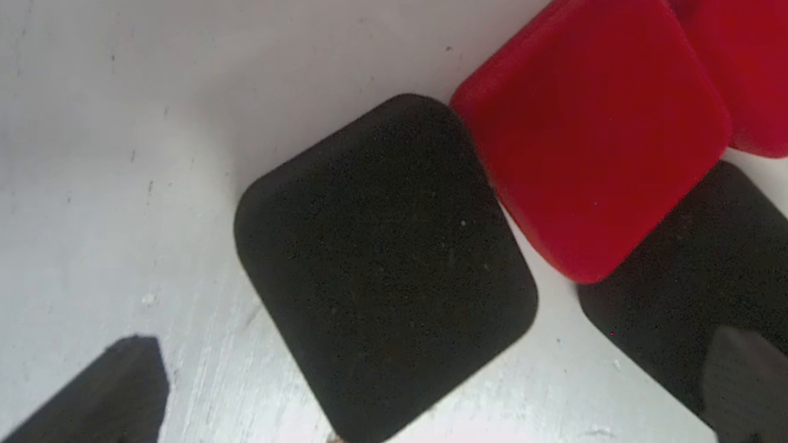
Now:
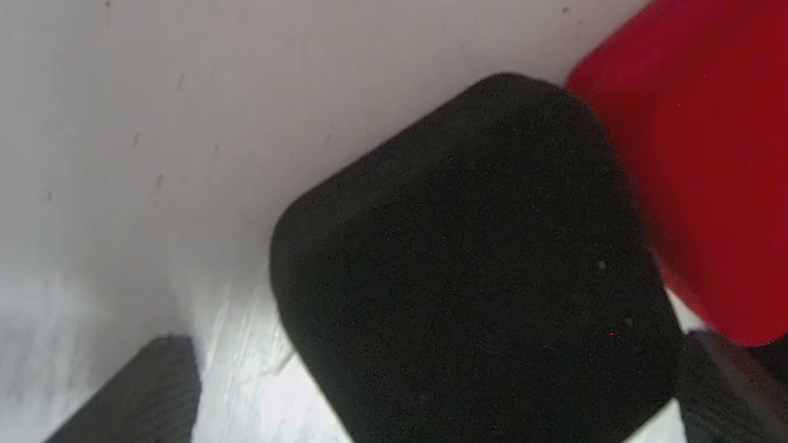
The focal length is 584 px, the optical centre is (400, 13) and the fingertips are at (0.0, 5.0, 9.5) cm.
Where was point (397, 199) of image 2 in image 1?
[316, 177]
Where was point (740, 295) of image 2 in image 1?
[575, 244]
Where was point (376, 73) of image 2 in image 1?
[310, 99]
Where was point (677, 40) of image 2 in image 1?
[513, 63]
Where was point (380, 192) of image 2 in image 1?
[305, 173]
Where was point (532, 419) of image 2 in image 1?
[419, 334]
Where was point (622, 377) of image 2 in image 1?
[483, 307]
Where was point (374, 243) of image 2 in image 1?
[300, 209]
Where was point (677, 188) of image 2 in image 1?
[515, 166]
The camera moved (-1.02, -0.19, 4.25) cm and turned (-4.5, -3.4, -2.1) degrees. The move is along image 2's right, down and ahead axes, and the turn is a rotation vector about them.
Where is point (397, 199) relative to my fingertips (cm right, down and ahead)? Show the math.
Match in image 1: (316, 177)
Lens distortion: small
Without the rotation = (316, 177) rotated by (4.5, 3.4, 2.1) degrees = (347, 125)
Shift in y = 125 − 199 = -74 px
Pixels from centre = 125 − 13 = 112 px
Depth = (focal length × move down − pixels from centre × move ahead) ÷ shift = (584 × (-0.19) − 112 × 4.25) ÷ (-74) = (-110.96 − 476) ÷ (-74) = -586.96 ÷ (-74) = 7.9 cm
Right of the camera = (x − centre x) × depth ÷ focal length = (397 − 400) × 7.9 ÷ 584 = 0.0 cm
Down from the camera = (y − centre y) × depth ÷ focal length = (199 − 13) × 7.9 ÷ 584 = 2.5 cm
Offset = (right, down, depth) − fingertips = (0.0, 2.5, 7.9) − (0.0, 5.0, 9.5) = (0.0, -2.5, -1.6) cm
Is that point where the fingertips would close? no
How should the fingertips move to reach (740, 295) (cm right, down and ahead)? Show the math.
Match in image 1: (575, 244)
Lens distortion: small
Without the rotation = (575, 244) rotated by (4.5, 3.4, 2.1) degrees = (600, 203)
Shift in x = 600 − 740 = -140 px
Pixels from centre = 600 − 400 = 200 px
Depth = (focal length × move right − pixels from centre × move ahead) ÷ shift = (584 × (-1.02) − 200 × 4.25) ÷ (-140) = (-595.68 − 850) ÷ (-140) = -1445.68 ÷ (-140) = 10.3 cm
Right of the camera ≈ 5.9 cm
Down from the camera ≈ 4.7 cm
Offset = (right, down, depth) − fingertips = (5.9, 4.7, 10.3) − (0.0, 5.0, 9.5) = (5.9, -0.3, 0.8) cm
Is that point where the fingertips would close? no
